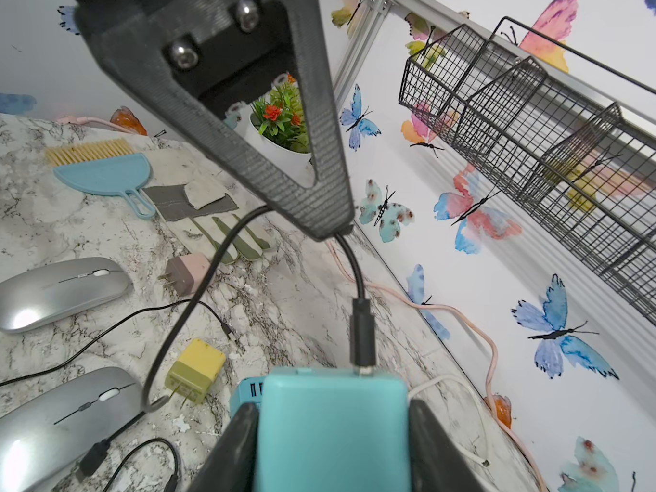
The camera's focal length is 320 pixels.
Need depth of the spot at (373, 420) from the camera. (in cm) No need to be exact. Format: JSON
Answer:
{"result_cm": 8}
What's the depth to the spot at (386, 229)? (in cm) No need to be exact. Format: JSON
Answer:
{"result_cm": 70}
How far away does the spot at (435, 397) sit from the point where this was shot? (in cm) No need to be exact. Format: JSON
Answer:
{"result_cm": 48}
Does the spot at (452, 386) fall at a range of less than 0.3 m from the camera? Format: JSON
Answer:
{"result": false}
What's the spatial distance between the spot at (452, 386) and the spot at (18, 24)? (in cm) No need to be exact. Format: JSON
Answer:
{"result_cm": 81}
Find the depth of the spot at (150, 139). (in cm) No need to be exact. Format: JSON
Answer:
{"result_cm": 57}
